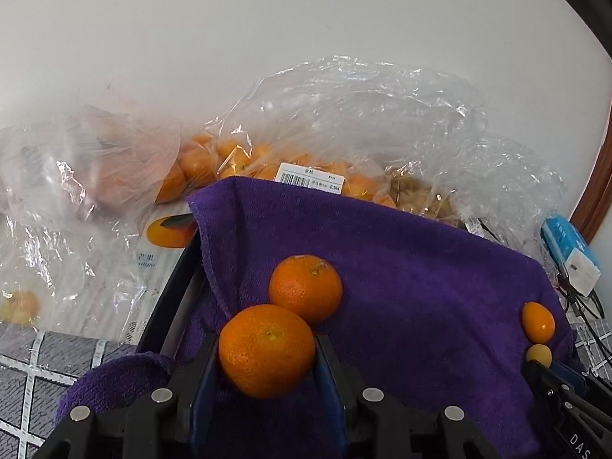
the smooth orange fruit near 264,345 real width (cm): 3.6
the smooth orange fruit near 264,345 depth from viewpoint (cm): 9.9
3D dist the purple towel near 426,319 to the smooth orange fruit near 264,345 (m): 0.130
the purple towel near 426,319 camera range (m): 0.168
